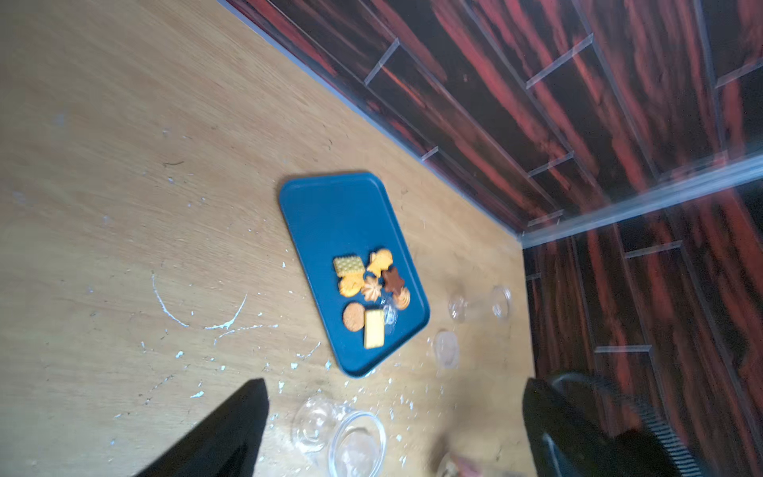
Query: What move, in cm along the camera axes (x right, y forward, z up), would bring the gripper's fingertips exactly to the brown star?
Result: 0.6, 39.1, -1.9
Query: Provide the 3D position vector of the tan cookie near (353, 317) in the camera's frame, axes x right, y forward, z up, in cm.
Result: -5.8, 42.6, -11.3
